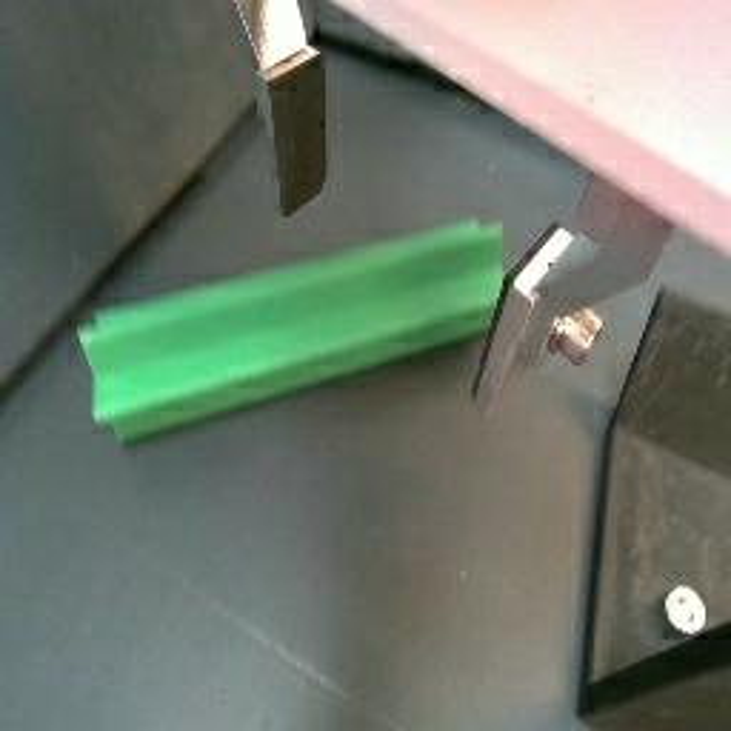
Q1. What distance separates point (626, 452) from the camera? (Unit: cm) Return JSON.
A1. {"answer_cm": 15.9}

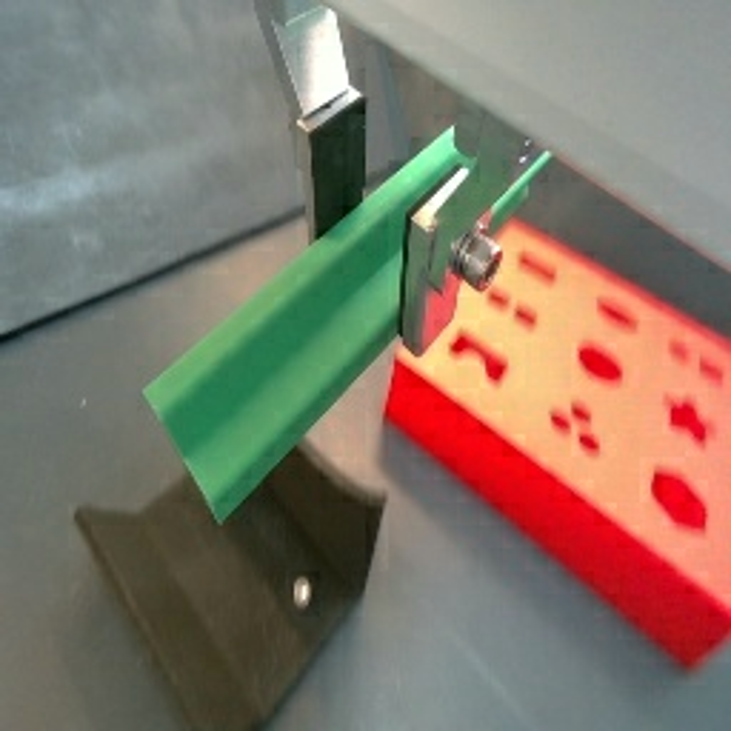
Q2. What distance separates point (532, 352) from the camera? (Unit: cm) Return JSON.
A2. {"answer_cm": 34.3}

